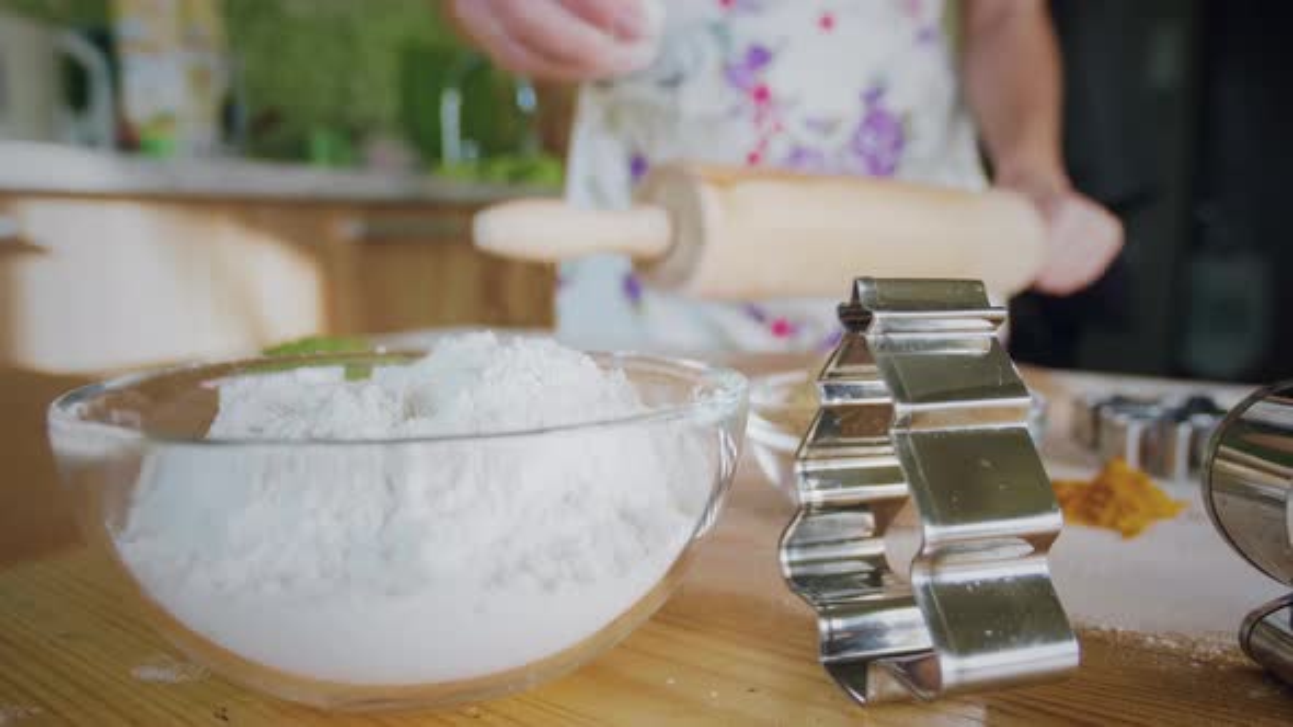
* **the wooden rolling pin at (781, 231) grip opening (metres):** 0.058
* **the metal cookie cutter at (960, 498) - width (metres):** 0.067
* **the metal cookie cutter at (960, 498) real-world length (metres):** 0.106
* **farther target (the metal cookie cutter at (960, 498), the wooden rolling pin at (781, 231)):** wooden rolling pin
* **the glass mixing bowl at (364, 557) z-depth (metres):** 0.312
